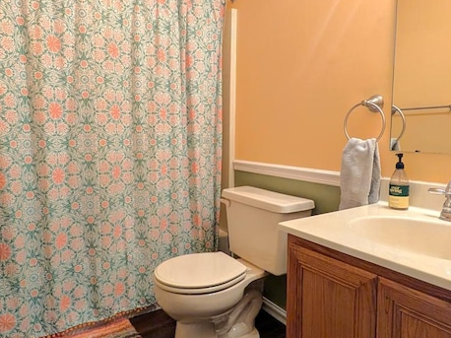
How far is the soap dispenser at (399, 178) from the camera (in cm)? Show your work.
Endpoints: (400, 152), (398, 210)
True span ~ 20.6 cm
Span in the image = sqrt((400 - 398)**2 + (210 - 152)**2) = 58 px
Focal length ~ 320 px
Depth = focal length * true span / span in the image = 320 * 20.6 / 58 = 113.7 cm
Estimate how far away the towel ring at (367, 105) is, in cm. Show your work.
Endpoints: (378, 95), (379, 141)
True span ~ 18.6 cm
Span in the image = sqrt((379 - 378)**2 + (141 - 95)**2) = 46 px
Depth = focal length * true span / span in the image = 320 * 18.6 / 46 = 129.4 cm
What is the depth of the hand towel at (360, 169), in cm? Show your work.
Endpoints: (360, 138), (358, 207)
True span ~ 26.5 cm
Span in the image = sqrt((360 - 358)**2 + (207 - 138)**2) = 69 px
Depth = focal length * true span / span in the image = 320 * 26.5 / 69 = 122.9 cm
